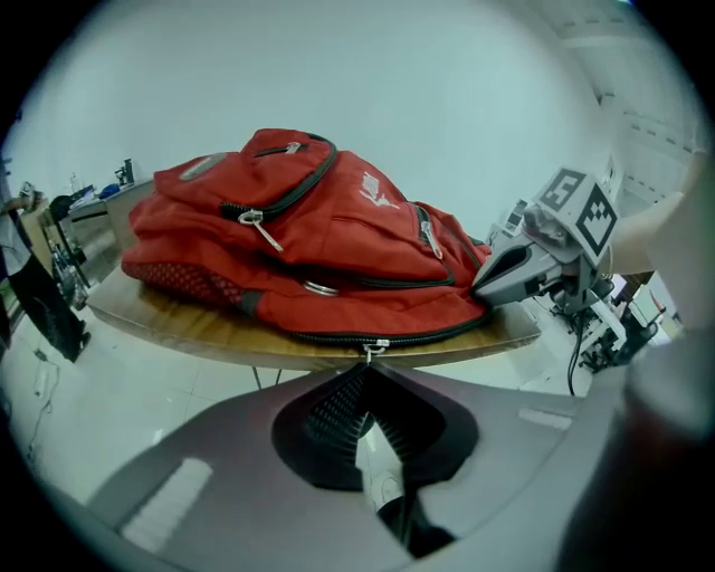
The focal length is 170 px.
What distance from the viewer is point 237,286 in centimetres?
10.1

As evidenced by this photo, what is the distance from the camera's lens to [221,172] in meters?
0.109

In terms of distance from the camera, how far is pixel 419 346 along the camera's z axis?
0.428 feet

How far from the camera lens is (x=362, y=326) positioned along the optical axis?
0.117 meters

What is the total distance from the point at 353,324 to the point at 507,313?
0.234 m

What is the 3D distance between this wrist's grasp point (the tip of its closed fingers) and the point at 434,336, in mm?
60

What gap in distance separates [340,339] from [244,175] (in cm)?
16.1

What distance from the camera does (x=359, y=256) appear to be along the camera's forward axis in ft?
0.430

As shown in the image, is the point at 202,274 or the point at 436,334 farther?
the point at 436,334

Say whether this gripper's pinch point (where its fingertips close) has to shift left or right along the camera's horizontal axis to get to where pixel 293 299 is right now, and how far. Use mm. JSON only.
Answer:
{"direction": "left", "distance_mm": 54}

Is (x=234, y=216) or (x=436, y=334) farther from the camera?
(x=436, y=334)

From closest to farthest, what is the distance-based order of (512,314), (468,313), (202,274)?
(202,274)
(468,313)
(512,314)

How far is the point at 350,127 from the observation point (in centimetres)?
67.2

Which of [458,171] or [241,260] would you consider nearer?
[241,260]

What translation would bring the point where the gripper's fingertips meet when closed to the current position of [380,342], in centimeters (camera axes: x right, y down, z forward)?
(0.8, -1.1, 1.1)

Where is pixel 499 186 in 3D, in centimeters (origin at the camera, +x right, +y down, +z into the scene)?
(99.7, -70.4, 88.8)

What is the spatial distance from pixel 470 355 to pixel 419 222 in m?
0.154

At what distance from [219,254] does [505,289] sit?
26.7cm

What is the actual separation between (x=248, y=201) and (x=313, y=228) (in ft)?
0.178

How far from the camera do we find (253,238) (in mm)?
106

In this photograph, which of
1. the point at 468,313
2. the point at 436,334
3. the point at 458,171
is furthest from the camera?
the point at 458,171

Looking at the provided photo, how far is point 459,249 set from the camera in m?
0.266

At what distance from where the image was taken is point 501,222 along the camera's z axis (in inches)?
42.77

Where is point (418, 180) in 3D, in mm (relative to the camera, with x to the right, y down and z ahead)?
(350, -622, 878)

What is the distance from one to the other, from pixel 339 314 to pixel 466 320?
0.421 feet

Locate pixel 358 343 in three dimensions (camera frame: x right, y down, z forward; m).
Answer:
(-0.001, 0.043, 0.119)
